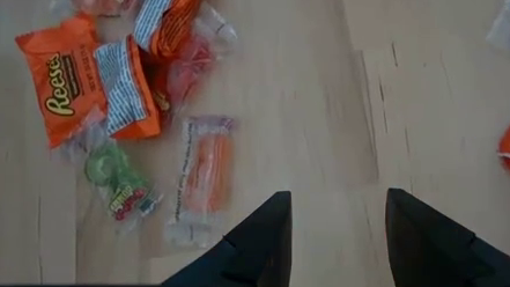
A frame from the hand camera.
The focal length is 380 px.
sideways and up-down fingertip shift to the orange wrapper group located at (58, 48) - 168 millimeters to the left, 28 millimeters up
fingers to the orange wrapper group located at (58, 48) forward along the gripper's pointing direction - 159 millimeters
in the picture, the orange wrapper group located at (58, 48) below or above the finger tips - above
